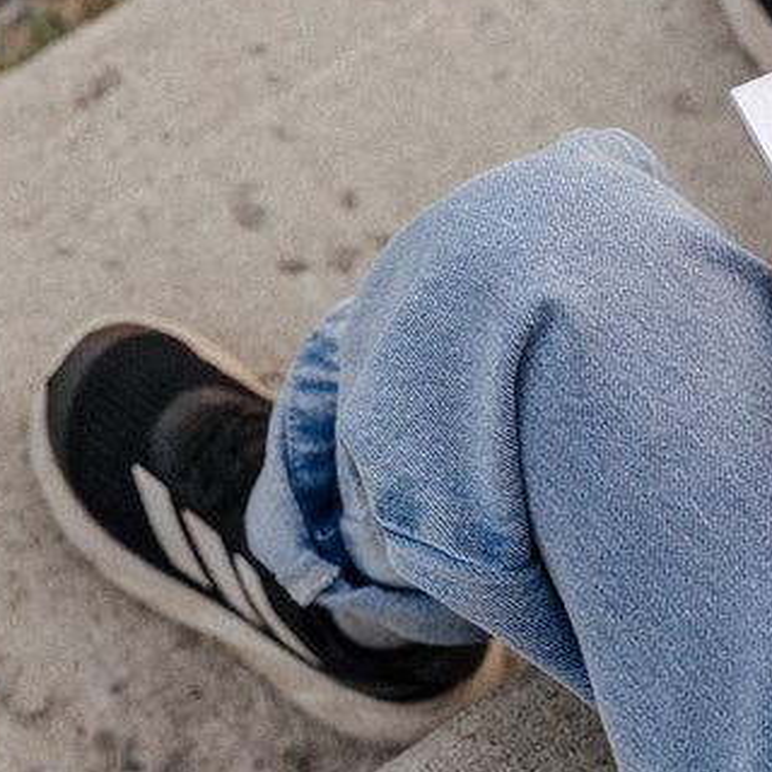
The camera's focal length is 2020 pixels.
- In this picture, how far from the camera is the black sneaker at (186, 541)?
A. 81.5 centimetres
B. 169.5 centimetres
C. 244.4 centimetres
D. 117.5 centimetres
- A.
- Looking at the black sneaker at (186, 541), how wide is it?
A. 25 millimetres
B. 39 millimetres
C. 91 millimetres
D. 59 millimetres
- C.
